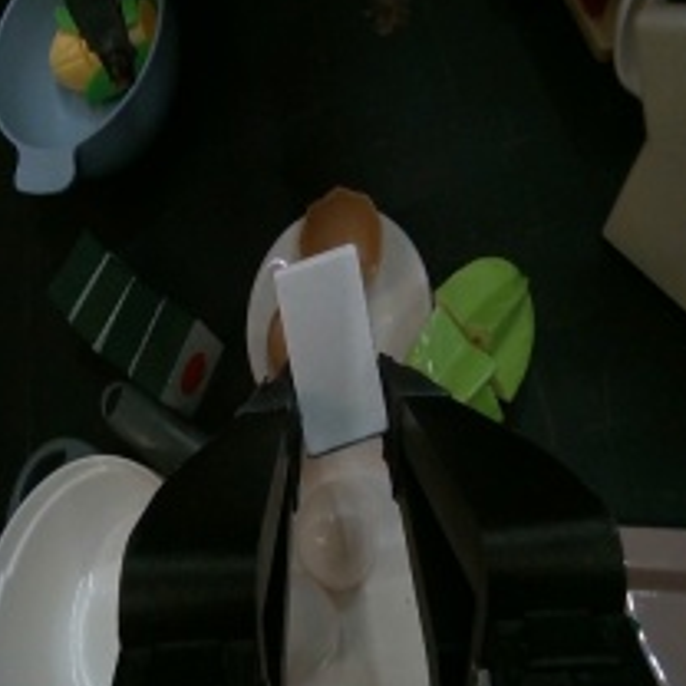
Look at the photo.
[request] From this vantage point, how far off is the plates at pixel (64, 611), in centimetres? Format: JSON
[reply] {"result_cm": 25.0}
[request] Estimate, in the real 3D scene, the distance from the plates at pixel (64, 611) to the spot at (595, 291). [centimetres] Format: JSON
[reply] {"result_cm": 29.2}
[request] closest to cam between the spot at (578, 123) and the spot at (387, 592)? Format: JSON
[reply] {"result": "spot at (387, 592)"}
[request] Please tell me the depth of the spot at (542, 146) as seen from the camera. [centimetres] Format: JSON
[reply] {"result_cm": 29.2}
